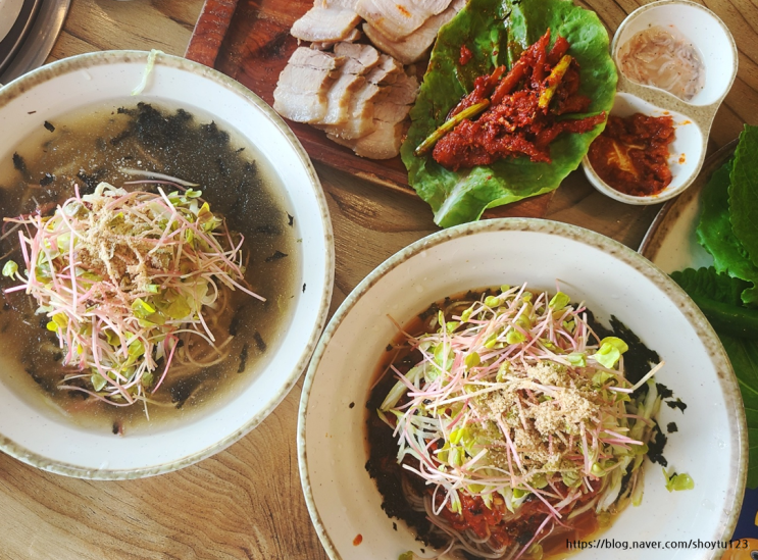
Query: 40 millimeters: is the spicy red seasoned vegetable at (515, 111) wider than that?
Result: Yep
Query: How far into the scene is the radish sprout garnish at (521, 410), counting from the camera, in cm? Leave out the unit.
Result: 24.8
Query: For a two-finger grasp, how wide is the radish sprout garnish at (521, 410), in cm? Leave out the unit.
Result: 13.9
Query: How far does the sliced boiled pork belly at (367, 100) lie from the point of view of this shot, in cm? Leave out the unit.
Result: 32.2
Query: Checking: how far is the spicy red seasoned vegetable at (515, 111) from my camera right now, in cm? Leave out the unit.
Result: 31.6
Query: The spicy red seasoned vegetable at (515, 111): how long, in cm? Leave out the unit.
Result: 9.3
